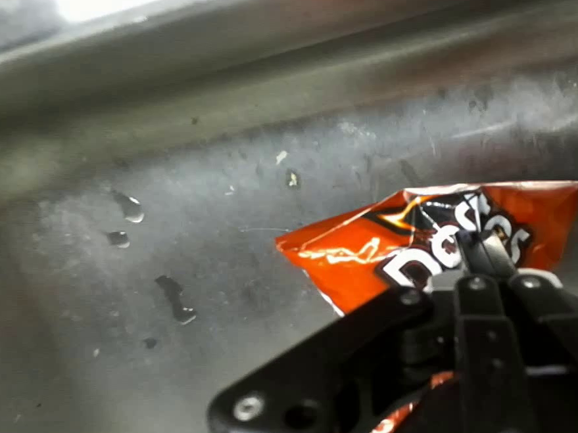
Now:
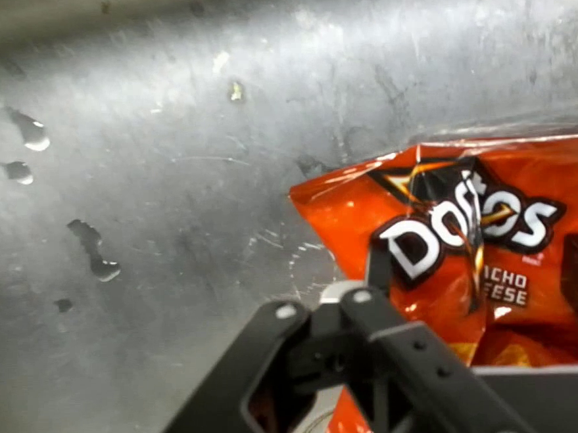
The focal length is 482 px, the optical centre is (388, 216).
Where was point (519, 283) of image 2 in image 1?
hidden
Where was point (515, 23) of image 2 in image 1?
[509, 130]
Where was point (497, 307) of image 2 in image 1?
hidden
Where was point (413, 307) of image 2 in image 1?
hidden
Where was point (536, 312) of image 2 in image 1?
hidden
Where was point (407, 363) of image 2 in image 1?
on the gripper
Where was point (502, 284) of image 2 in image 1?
hidden
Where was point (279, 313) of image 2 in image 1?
on the gripper
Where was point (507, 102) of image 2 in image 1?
hidden
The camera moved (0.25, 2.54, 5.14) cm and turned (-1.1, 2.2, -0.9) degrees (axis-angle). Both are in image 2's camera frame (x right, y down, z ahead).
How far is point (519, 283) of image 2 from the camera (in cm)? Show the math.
Same point in image 1: hidden, so can't triangulate
Estimated depth: about 15.6 cm
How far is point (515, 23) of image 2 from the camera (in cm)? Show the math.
Same point in image 1: (509, 130)
Lens distortion: small
Without the rotation = (509, 130) rotated by (1.1, -2.2, 0.9) degrees = (491, 123)
Disparity in y = 123 - 23 = 100 px
Pixels from centre = 123 - 216 = -93 px
Depth = (focal length * move down - pixels from centre * move ahead) / disparity = (482 * 2.54 - (-93) * 5.14) / 100 = (1224.28 - (-478.02)) / 100 = 1702.3 / 100 = 17.0 cm
